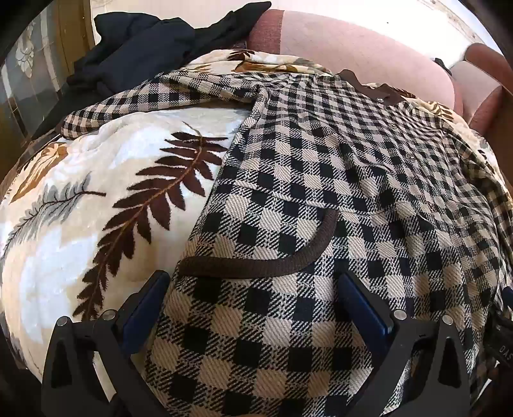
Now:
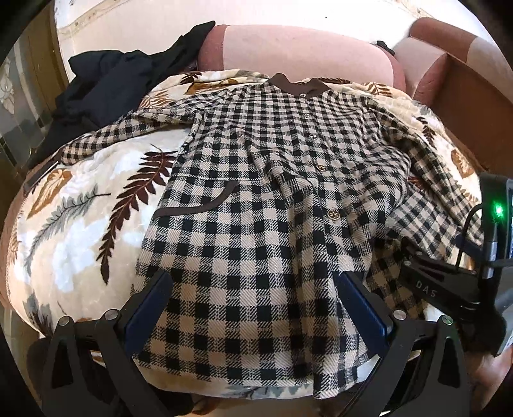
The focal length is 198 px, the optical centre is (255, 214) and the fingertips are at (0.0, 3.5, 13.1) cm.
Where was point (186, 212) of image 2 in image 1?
[255, 273]
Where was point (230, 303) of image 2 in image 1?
out of view
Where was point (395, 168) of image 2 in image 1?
[490, 220]
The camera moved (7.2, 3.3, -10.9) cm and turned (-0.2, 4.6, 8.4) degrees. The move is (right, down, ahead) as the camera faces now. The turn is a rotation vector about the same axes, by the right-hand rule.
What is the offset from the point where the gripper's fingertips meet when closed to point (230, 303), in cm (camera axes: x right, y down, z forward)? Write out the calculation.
In image 1: out of view, so can't triangulate
Depth ≈ 15.9 cm
Right of the camera ≈ -2.2 cm
Down from the camera ≈ 7.7 cm
Offset = (right, down, depth) − fingertips = (-2.2, 7.7, 15.9) − (0.0, 3.5, 13.1) = (-2.2, 4.2, 2.8) cm
Between the fingers? no
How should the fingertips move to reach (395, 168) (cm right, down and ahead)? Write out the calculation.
In image 1: (490, 220)
Lens distortion: too large to triangulate
Depth ≈ 23.7 cm
Right of the camera ≈ 21.0 cm
Down from the camera ≈ -7.0 cm
Offset = (right, down, depth) − fingertips = (21.0, -7.0, 23.7) − (0.0, 3.5, 13.1) = (21.0, -10.5, 10.6) cm
Between the fingers? no
